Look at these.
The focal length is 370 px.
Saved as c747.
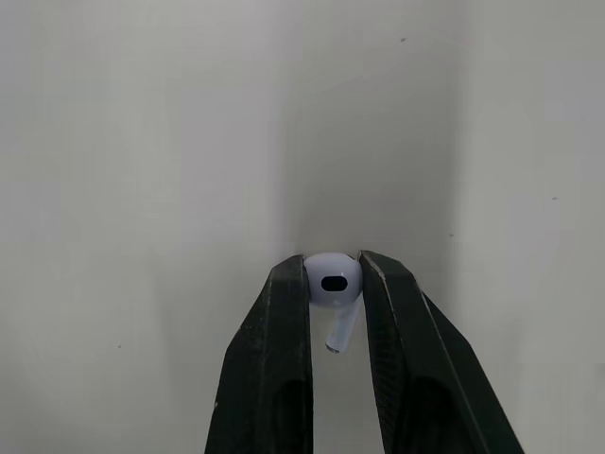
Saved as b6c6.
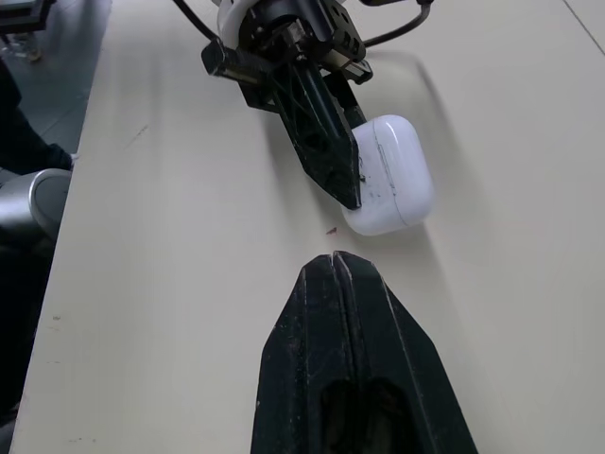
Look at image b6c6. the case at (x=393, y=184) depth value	165 mm
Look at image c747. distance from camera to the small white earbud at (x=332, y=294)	94 mm
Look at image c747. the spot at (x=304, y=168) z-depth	97 mm
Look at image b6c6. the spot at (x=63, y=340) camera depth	202 mm
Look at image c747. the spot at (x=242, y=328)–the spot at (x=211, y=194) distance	41 mm
